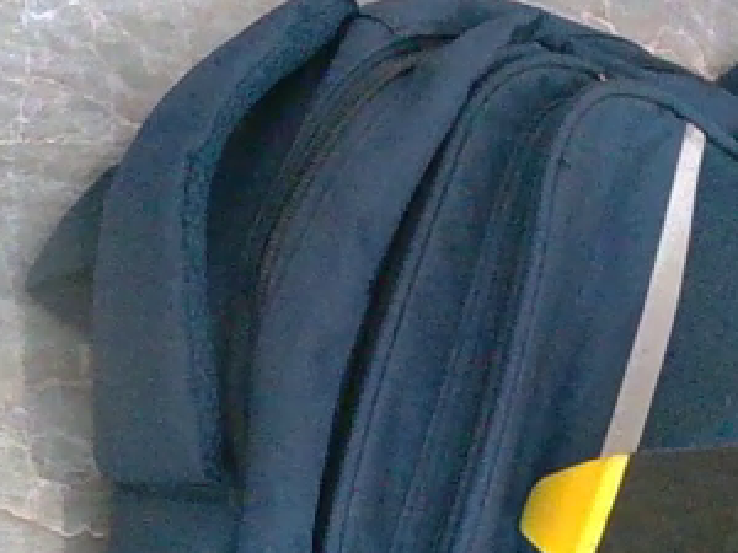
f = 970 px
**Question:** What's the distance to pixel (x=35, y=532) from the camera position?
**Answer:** 10 inches

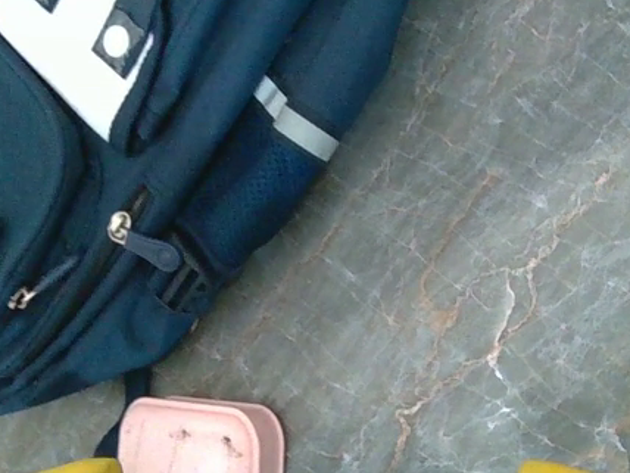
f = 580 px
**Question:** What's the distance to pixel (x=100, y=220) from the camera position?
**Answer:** 11 inches

